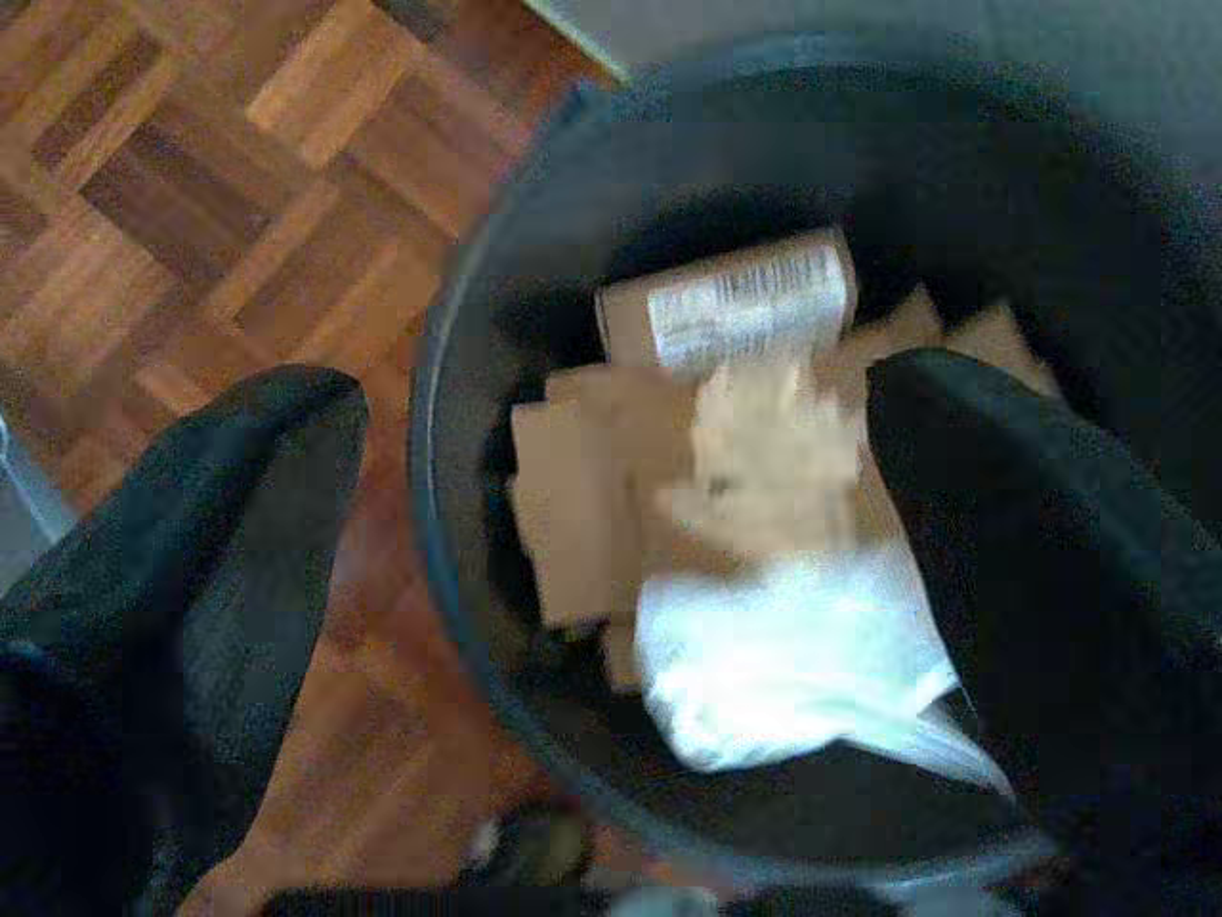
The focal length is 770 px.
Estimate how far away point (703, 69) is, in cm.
27.7
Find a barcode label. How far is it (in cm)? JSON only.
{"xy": [737, 308], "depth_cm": 35.0}
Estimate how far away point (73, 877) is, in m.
0.058
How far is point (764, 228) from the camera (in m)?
0.355
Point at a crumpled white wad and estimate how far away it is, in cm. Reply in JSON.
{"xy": [781, 661], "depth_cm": 29.6}
